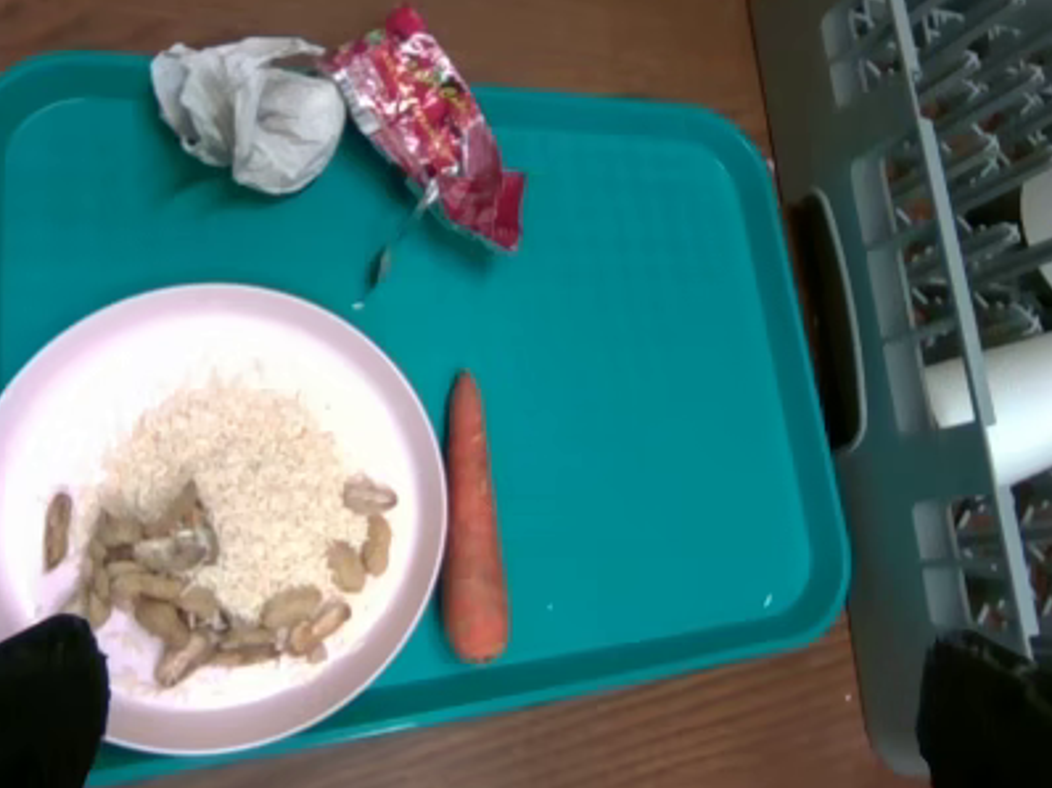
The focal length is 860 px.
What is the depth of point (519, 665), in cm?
39.4
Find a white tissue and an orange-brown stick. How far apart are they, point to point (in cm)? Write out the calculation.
White tissue: at (252, 115), depth ≈ 35.9 cm
Orange-brown stick: at (474, 580), depth ≈ 37.2 cm
Offset across the image ≈ 21.9 cm
Depth offset = 37.2 - 35.9 = 1.3 cm
Total distance = √(offset across the image² + depth offset²) = √(21.9² + 1.3²) = 21.9 cm
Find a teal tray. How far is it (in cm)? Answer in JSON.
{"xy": [622, 331], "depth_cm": 46.1}
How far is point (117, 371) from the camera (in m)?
0.352
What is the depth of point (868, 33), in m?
0.488
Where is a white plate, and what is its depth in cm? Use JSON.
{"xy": [181, 331], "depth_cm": 36.4}
